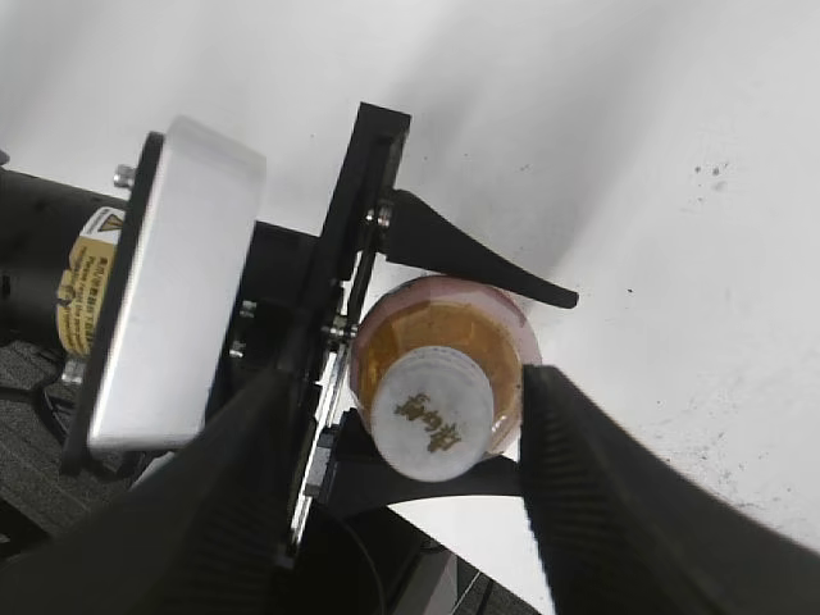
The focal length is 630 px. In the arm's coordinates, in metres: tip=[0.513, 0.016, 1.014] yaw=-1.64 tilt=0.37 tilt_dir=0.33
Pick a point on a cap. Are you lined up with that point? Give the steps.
Cap: pixel (436, 415)
Where the gripper would land: (423, 379)
Gap right in the image: about 0.003 m
Gap up in the image: about -0.009 m
Image right, in the arm's axes = (cos(yaw), sin(yaw)) = (cos(-1.64), sin(-1.64)) = (-0.069, -0.998)
Image up, in the arm's axes = (-sin(yaw), cos(yaw)) = (0.998, -0.069)
Move = gap right * image right + gap up * image up = 0.003 * (-0.069, -0.998) + (-0.009) * (0.998, -0.069) = (-0.009, -0.002) m
New position = tip + move = (0.513, 0.016) + (-0.009, -0.002) = (0.504, 0.014) m
Distance to move = sqrt((-0.009)^2 + (-0.002)^2) = 0.009 m
Lined up (within 0.02 m)? 0.009 < 0.02, so yes
